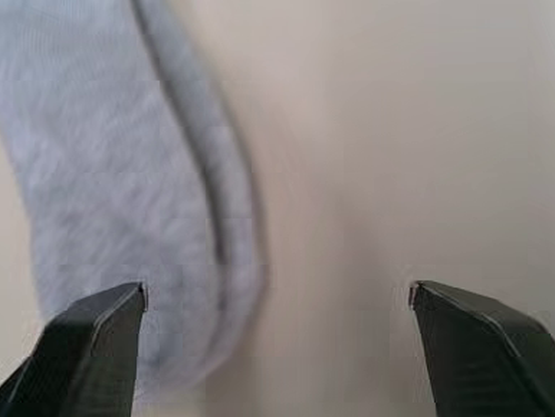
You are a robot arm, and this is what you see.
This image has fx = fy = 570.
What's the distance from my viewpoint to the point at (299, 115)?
5.6 inches
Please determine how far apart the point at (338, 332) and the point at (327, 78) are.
2.5 inches
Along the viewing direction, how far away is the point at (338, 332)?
4.9 inches
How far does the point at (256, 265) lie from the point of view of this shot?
5.4 inches
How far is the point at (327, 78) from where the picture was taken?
5.6 inches
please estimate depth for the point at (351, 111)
5.4 inches
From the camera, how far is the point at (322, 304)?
5.0 inches
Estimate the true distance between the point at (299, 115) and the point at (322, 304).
1.9 inches
